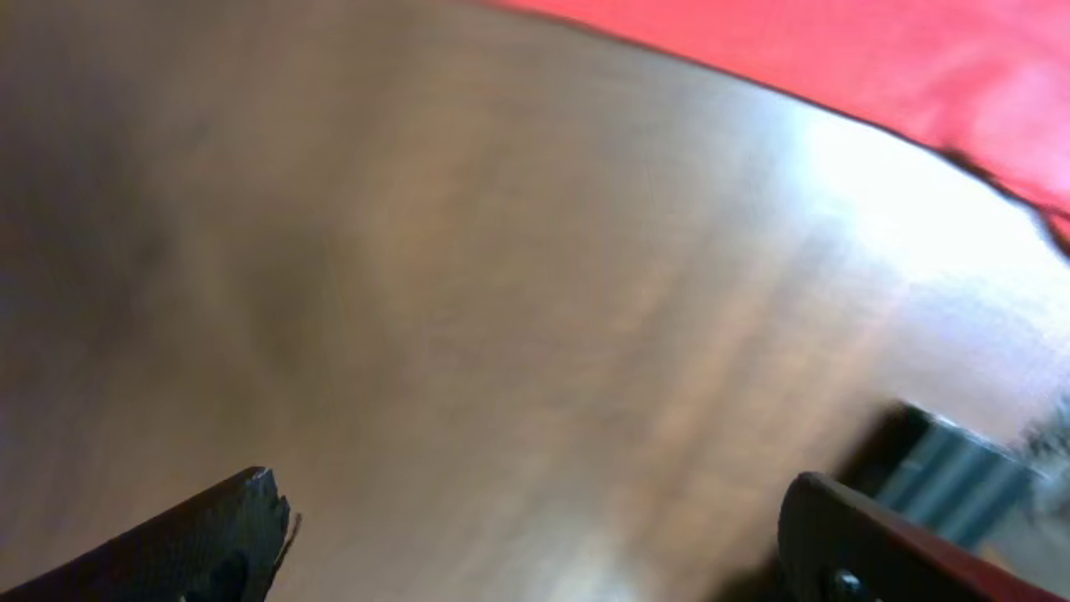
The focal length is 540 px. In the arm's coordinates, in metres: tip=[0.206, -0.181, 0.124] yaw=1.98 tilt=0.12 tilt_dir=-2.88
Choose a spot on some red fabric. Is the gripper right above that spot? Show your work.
Red fabric: pixel (945, 69)
Where the gripper would land: (525, 282)
Gap right in the image ≈ 0.154 m
Gap up in the image ≈ 0.084 m
Image right, in the arm's axes = (cos(yaw), sin(yaw)) = (cos(1.98), sin(1.98)) = (-0.398, 0.917)
Image up, in the arm's axes = (-sin(yaw), cos(yaw)) = (-0.917, -0.398)
Move = gap right · image right + gap up · image up = 0.154 · (-0.398, 0.917) + 0.084 · (-0.917, -0.398) = (-0.138, 0.108) m
Target = tip + move = (0.206, -0.181) + (-0.138, 0.108) = (0.068, -0.073) m
Distance to move = √((-0.138)² + 0.108²) = 0.175 m
Lined up (within 0.02 m)? 0.175 ≥ 0.02, so no
